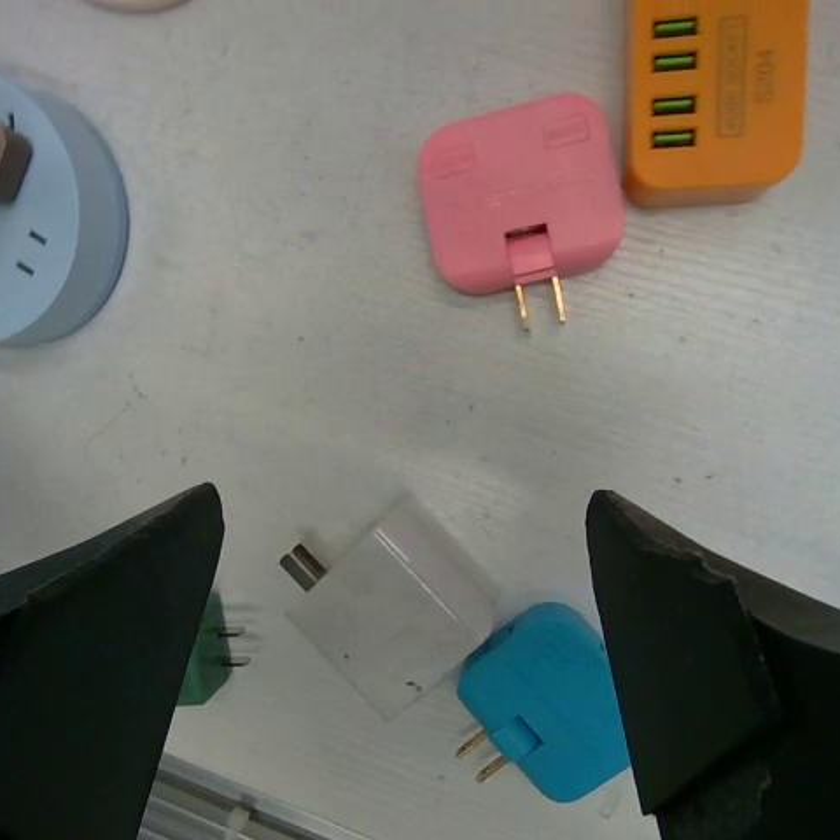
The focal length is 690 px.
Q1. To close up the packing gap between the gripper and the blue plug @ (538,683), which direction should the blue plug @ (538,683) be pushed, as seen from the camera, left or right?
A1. Left

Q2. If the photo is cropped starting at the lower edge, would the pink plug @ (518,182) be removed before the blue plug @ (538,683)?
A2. No

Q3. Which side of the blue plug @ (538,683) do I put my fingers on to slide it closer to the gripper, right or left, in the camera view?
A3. Right

